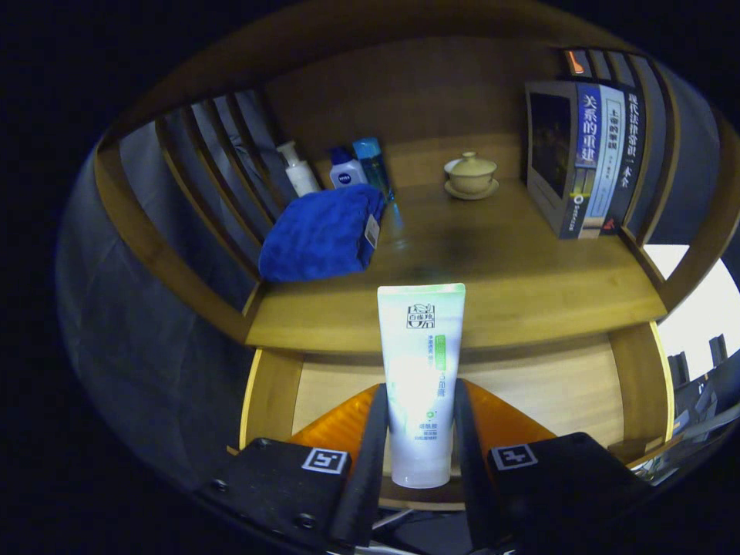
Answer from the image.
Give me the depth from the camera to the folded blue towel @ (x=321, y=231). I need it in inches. The camera is 13.8 in from the folded blue towel @ (x=321, y=231).
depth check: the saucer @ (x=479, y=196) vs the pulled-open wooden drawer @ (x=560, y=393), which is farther That would be the saucer.
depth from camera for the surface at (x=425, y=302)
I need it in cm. That's 11.4 cm.
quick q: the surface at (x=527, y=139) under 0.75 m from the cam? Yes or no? Yes.
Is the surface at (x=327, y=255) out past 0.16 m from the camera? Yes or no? Yes.
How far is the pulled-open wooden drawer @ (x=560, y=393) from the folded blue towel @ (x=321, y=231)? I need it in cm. Estimated: 43.1 cm.
